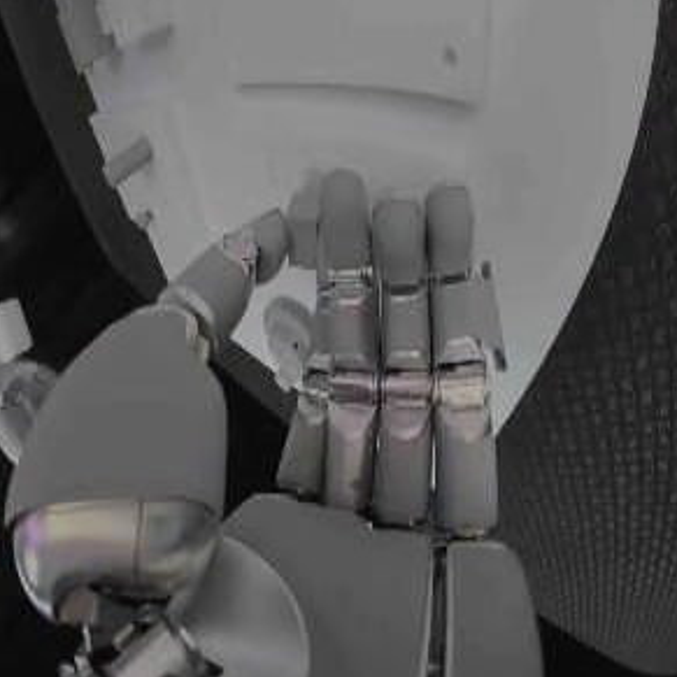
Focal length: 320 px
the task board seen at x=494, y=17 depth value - 2.8 inches
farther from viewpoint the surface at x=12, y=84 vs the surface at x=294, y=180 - the surface at x=12, y=84
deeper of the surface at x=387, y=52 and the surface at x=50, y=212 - the surface at x=50, y=212
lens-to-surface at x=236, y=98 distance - 5.3 inches
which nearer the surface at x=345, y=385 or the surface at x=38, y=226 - the surface at x=345, y=385
